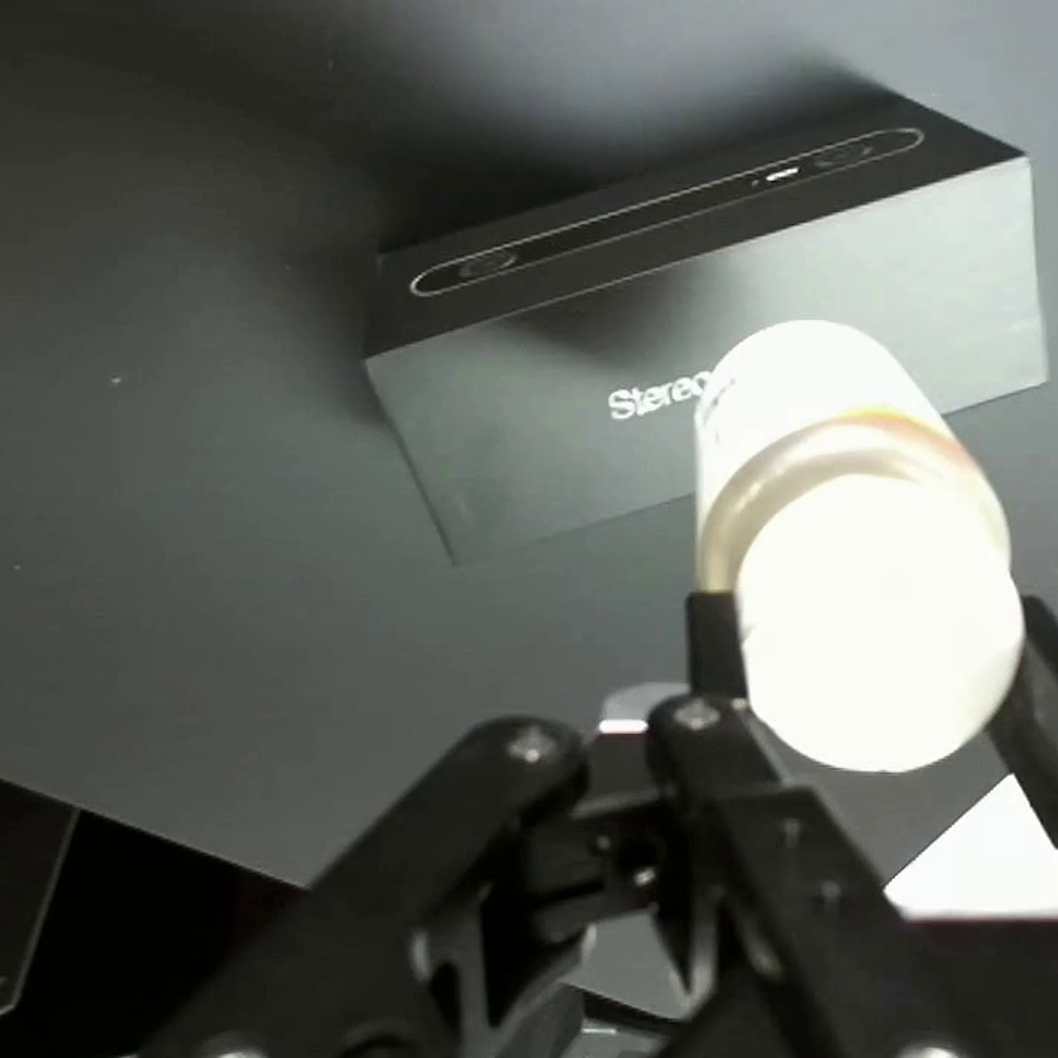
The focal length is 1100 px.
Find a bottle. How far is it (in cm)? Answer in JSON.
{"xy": [851, 517], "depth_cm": 16.7}
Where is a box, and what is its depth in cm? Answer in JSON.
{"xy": [558, 319], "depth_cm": 31.3}
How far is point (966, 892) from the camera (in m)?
0.61
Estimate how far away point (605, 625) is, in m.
0.50
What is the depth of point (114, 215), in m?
0.37
